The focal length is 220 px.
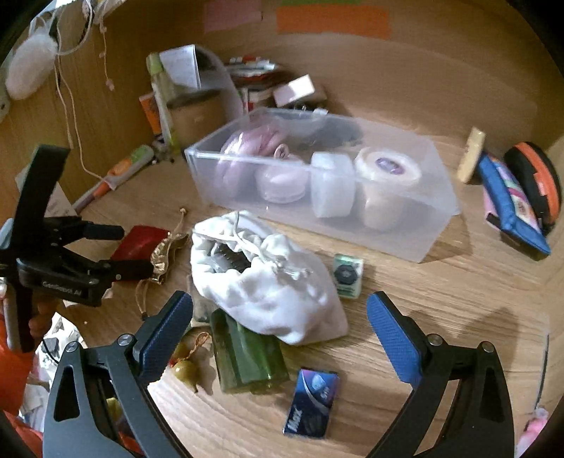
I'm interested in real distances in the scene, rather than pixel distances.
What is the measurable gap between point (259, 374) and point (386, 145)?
0.290 meters

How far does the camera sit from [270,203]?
208 mm

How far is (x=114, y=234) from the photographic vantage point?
0.208m

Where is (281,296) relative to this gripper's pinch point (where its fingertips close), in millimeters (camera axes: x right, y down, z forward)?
(0, -8, -30)

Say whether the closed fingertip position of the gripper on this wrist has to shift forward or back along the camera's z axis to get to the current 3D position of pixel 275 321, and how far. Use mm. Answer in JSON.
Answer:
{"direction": "back", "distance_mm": 27}

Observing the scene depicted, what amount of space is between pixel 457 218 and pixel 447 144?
17.4 cm

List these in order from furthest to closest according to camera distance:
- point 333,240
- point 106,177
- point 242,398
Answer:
1. point 106,177
2. point 333,240
3. point 242,398

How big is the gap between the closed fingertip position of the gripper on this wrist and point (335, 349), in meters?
0.060

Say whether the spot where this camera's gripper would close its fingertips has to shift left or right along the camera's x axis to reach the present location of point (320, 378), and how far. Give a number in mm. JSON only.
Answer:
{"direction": "right", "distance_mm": 26}

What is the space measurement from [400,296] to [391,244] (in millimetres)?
48

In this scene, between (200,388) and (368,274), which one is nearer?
(200,388)

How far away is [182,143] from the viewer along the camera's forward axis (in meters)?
0.313

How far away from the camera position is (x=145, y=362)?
56 millimetres

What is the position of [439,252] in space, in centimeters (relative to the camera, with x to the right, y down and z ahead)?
(16.8, 1.9, 18.2)

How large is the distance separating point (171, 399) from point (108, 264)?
11.2cm

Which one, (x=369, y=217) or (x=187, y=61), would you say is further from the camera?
(x=187, y=61)

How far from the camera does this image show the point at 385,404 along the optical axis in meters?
0.100

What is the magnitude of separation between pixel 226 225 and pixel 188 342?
0.099 m

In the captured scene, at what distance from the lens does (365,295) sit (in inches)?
6.40

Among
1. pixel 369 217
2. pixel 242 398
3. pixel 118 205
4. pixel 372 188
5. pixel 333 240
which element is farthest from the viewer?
pixel 118 205

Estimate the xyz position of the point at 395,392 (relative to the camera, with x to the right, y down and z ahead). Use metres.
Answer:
(0.081, 0.110, 0.104)

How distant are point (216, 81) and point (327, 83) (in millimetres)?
197

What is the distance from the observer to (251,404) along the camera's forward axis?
0.111 metres

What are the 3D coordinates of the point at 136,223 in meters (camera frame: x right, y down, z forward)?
(-0.188, -0.015, 0.244)

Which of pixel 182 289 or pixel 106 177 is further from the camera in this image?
pixel 106 177

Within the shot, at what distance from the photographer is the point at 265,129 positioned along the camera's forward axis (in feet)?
0.768

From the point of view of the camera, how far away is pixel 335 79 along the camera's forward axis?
308 millimetres
